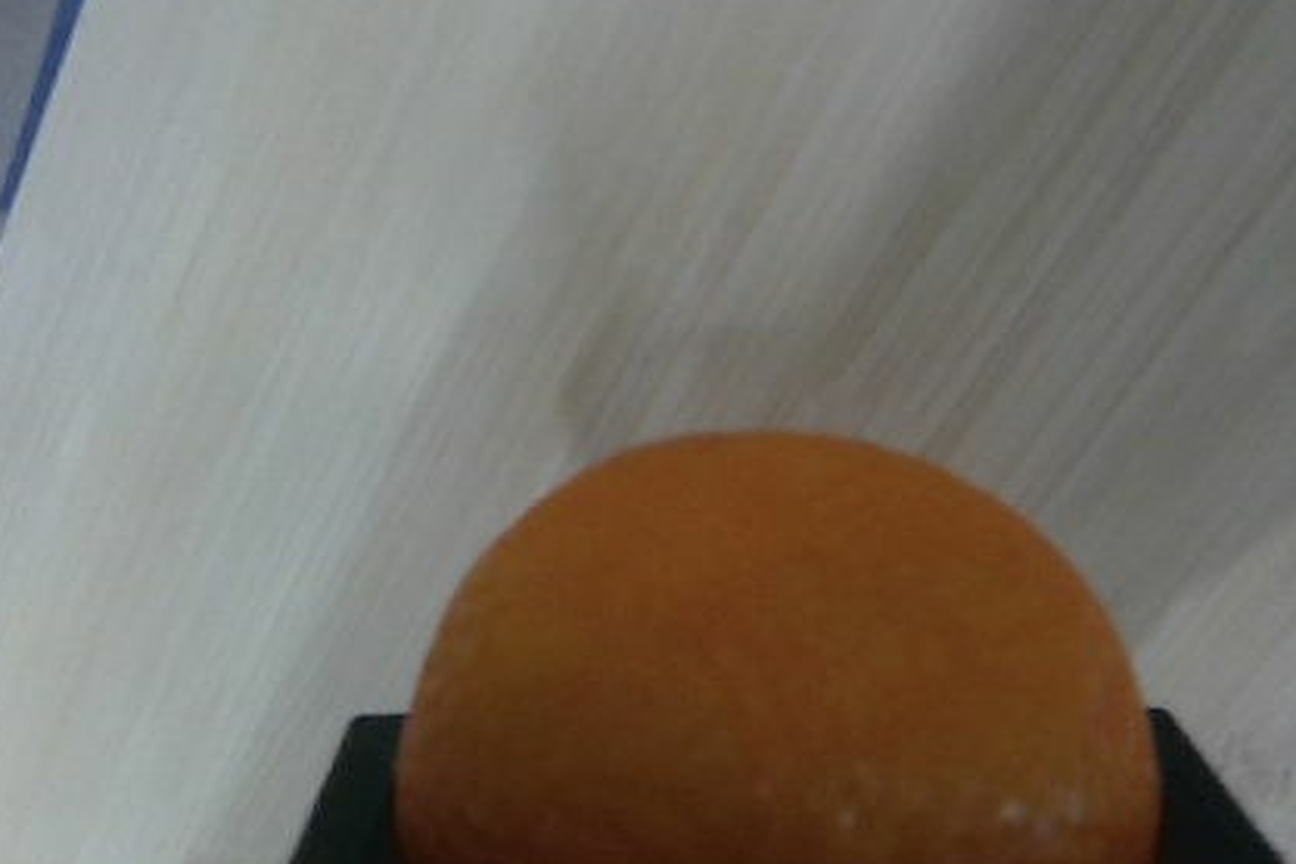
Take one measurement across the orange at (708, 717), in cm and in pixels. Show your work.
Actual span ≈ 6.4 cm
Endpoints: (408, 717), (1145, 717)
Apparent span = 1145 - 408 = 737 px
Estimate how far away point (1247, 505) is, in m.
0.20
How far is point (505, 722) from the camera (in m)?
0.12
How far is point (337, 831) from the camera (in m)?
0.12
